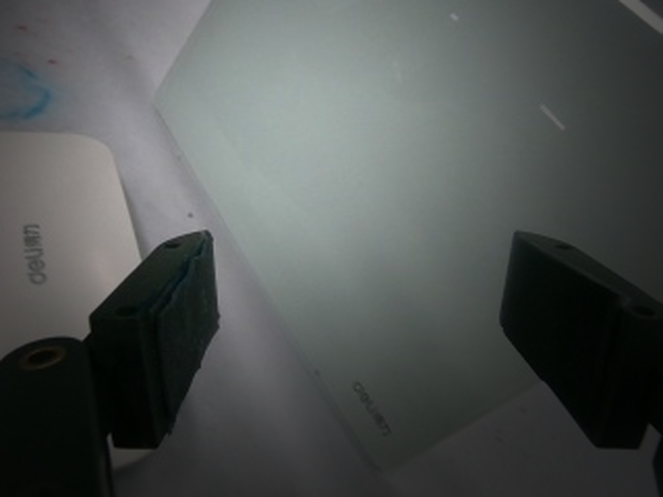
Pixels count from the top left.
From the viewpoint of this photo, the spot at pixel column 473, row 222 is 15 cm away.
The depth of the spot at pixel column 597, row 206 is 13 cm.
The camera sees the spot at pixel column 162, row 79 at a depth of 26 cm.
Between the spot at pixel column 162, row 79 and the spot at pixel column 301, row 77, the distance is 12 cm.
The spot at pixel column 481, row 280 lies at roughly 15 cm from the camera.
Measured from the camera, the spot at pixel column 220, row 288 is 19 cm away.
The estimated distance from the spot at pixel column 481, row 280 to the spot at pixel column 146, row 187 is 15 cm.
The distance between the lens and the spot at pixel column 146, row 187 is 21 cm.
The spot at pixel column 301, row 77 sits 18 cm from the camera.
